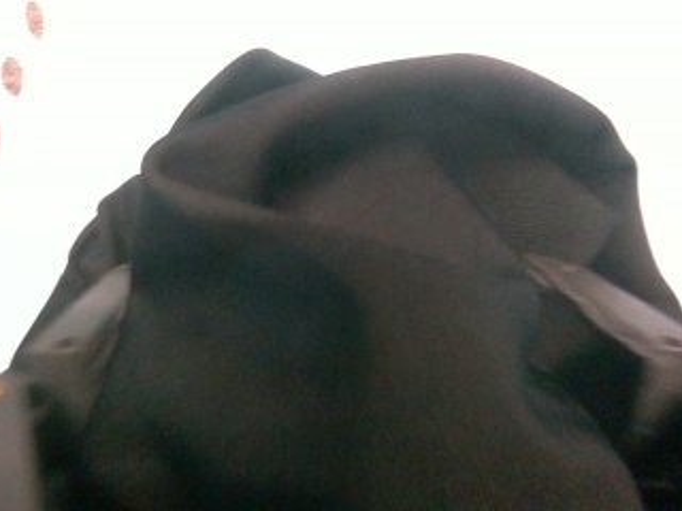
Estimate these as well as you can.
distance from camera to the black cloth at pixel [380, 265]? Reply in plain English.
Maybe 82 mm.
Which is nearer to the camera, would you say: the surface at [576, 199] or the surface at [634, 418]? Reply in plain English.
I'd say the surface at [634, 418].
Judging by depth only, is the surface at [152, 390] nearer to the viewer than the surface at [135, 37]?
Yep
